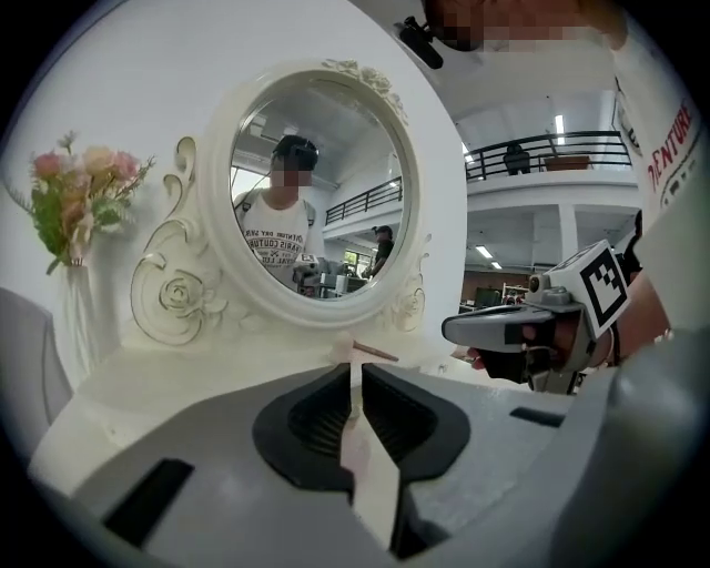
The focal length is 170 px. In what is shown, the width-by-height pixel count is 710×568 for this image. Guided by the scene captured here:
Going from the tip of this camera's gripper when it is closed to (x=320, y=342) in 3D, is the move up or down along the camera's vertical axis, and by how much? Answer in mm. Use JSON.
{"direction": "down", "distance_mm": 66}

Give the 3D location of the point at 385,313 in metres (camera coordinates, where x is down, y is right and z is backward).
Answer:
(0.080, 0.077, -0.426)

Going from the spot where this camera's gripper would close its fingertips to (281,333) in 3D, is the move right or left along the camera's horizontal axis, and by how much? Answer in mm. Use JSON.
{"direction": "left", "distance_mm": 138}

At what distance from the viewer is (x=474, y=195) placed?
2.297 metres

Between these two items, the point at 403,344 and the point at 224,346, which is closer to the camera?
the point at 224,346

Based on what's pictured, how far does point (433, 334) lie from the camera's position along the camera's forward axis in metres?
0.611

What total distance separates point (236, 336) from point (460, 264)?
96.5 centimetres

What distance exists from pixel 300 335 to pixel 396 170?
0.519 meters

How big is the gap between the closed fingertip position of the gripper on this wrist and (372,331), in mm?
302

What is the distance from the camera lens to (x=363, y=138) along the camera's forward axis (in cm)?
37.3

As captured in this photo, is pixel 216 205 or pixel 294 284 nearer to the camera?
pixel 216 205

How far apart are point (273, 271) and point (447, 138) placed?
3.440ft

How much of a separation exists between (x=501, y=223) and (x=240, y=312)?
4.032 metres

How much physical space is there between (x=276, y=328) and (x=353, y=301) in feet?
0.550

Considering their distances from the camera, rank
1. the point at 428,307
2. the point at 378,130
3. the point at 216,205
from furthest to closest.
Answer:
the point at 428,307 → the point at 378,130 → the point at 216,205

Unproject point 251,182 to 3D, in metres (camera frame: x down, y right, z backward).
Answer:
(-0.174, -0.181, -0.238)

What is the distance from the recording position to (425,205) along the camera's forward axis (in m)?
0.482

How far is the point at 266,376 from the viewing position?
0.246 metres

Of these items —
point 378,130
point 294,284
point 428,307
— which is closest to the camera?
point 294,284

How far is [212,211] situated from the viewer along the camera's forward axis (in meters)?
0.183

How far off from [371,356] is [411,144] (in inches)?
23.87

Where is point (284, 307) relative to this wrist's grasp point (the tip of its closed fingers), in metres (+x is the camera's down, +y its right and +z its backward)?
(-0.012, -0.125, -0.152)

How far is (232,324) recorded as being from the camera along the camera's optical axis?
22.5 centimetres

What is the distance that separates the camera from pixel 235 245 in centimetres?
21.3

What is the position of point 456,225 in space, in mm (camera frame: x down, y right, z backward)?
(-276, 488, -719)

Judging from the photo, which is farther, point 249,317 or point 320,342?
point 320,342

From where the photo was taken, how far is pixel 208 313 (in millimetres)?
200
